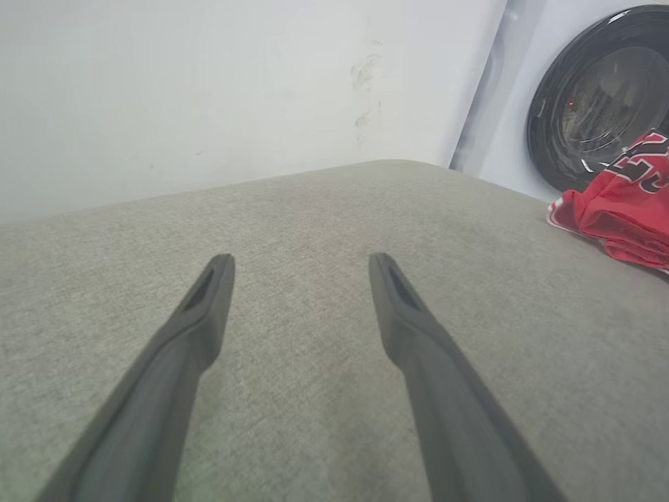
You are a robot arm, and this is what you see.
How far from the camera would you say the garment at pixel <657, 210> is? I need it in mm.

304

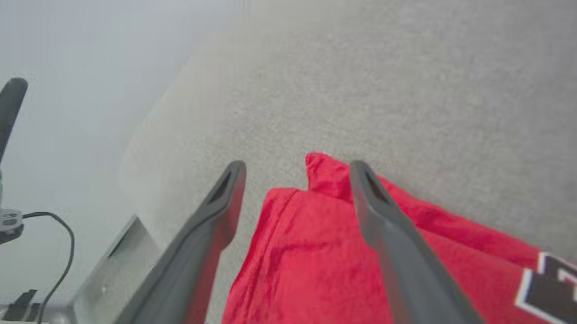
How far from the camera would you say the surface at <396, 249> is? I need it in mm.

71

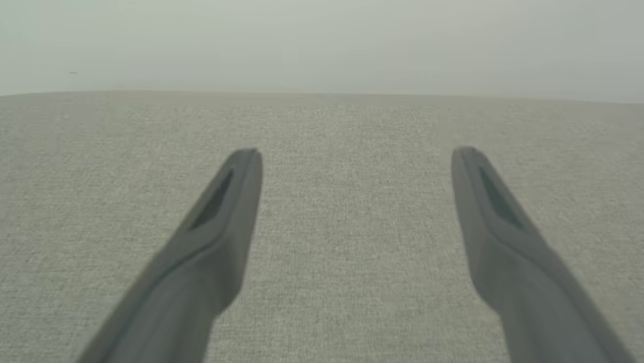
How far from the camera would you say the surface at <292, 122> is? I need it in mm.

420

